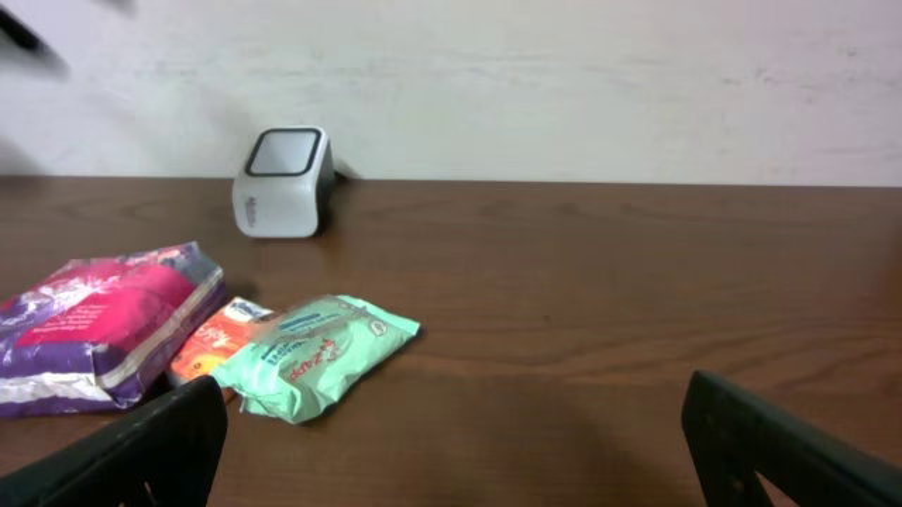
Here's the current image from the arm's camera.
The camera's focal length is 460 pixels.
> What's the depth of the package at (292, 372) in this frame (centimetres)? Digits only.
28.1
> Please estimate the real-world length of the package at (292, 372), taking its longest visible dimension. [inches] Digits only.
4.4
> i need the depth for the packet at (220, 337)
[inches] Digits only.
12.5
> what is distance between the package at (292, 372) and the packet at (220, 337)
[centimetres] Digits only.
7.4
